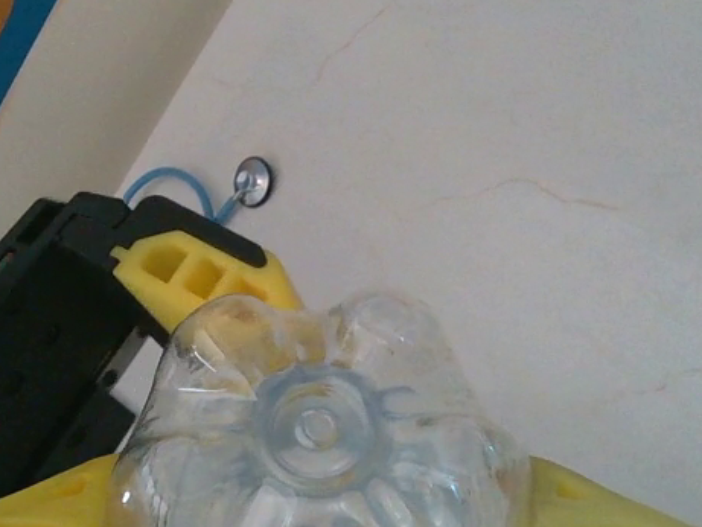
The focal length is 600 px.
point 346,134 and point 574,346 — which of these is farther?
point 346,134

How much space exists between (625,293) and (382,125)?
0.23 meters

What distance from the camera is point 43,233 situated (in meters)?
0.16

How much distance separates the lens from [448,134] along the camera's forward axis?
450 millimetres

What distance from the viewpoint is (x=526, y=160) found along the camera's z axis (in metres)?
0.41

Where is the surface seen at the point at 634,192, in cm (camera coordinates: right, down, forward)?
(16.9, -4.2, 36.8)

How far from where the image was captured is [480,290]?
1.322ft

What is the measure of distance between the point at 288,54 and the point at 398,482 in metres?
0.55

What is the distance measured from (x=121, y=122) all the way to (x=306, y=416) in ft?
2.31

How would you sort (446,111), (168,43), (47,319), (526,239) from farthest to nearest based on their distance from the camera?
(168,43)
(446,111)
(526,239)
(47,319)

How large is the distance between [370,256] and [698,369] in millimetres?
224

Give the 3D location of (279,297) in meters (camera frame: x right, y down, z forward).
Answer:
(-0.018, 0.008, 0.145)

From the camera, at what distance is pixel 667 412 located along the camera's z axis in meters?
0.33

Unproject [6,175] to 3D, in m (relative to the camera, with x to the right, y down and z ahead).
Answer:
(-0.384, -0.098, 0.645)

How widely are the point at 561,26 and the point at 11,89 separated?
530 mm

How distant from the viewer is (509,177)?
414 millimetres

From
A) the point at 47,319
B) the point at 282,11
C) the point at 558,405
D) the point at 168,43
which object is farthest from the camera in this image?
the point at 168,43

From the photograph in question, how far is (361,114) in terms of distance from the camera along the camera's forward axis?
500mm

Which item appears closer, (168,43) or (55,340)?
(55,340)

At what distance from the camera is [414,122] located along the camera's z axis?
0.47 m

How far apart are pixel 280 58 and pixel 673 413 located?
0.44 m

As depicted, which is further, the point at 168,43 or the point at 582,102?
the point at 168,43

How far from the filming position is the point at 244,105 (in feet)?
1.92
